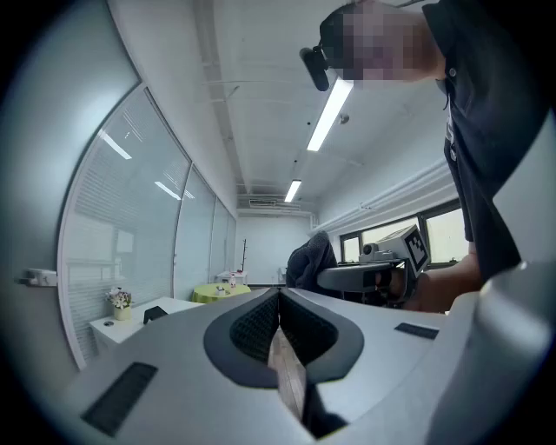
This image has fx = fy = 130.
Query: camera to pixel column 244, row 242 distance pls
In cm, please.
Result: Approximately 414.8 centimetres.
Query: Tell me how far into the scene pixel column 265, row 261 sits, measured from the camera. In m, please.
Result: Approximately 4.126 metres.
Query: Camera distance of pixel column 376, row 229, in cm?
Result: Approximately 258.7 centimetres.
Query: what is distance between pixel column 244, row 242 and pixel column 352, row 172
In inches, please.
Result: Approximately 143.5 inches.
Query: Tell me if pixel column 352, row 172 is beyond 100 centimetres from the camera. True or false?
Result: True.
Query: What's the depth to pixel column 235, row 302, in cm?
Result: Approximately 7.5 centimetres.
